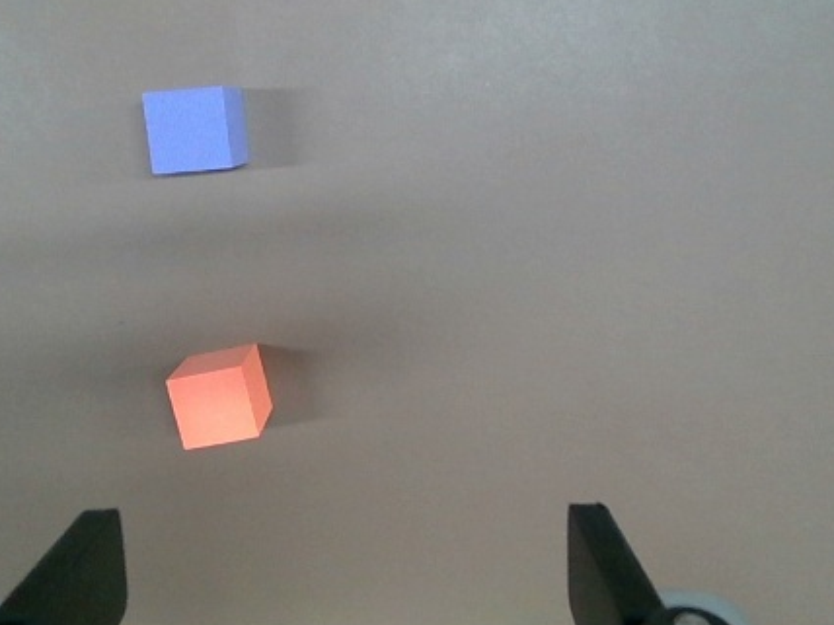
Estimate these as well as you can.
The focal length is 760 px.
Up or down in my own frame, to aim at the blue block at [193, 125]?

up

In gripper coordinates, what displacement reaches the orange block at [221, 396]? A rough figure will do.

left: 122 millimeters / down: 107 millimeters / forward: 414 millimeters

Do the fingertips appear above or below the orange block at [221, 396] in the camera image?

below

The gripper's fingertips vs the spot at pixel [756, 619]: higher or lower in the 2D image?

higher

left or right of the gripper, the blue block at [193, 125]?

left

